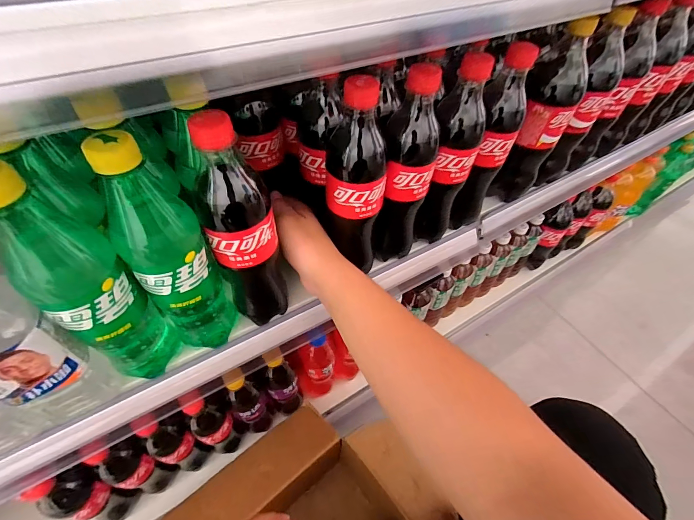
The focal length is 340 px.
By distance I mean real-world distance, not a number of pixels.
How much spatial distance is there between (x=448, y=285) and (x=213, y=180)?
57.8 centimetres

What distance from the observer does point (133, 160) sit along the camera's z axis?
21.6 cm

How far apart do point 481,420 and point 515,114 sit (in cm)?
32.0

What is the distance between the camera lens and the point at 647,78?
0.503 metres

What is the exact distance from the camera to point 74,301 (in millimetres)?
244

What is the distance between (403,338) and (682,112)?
84.7cm

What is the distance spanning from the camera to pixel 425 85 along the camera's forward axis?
12.02 inches

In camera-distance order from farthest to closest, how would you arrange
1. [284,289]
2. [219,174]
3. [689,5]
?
1. [689,5]
2. [284,289]
3. [219,174]

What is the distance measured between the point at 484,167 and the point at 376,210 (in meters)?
0.160

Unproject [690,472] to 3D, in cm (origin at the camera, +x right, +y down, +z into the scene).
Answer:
(85.7, 53.1, 84.5)

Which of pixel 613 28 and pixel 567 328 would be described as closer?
pixel 613 28

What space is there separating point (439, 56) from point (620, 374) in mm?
1002

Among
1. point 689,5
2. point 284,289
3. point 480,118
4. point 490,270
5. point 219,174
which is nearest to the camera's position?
point 219,174

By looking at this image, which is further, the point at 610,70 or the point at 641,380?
the point at 641,380

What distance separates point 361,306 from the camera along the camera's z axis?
1.093ft

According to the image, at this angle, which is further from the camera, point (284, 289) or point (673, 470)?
point (673, 470)

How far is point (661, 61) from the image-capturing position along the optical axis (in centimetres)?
51.7

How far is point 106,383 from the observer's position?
322 mm

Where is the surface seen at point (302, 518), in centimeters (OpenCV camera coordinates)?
(-8.9, 52.4, 68.6)

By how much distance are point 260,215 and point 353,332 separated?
5.68 inches

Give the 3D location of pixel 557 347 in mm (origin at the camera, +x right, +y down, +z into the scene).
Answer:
(631, 261, 1016)

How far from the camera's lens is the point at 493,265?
2.575 ft

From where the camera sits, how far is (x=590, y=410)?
41.2 cm
